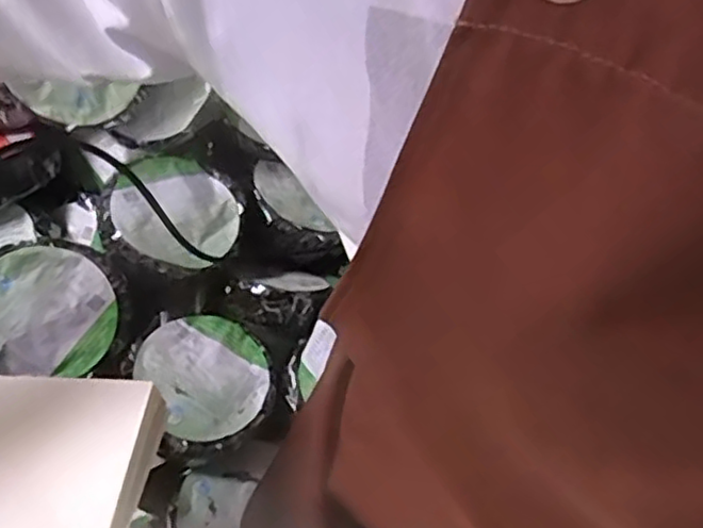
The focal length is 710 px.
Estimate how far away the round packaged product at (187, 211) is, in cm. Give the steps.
Edge pixels: (109, 211), (241, 211)
Actual span ≈ 16.1 cm
Span in the image = 241 - 109 = 132 px
Distance from the camera = focal length · actual span / span in the image = 710 · 16.1 / 132 = 86.6 cm
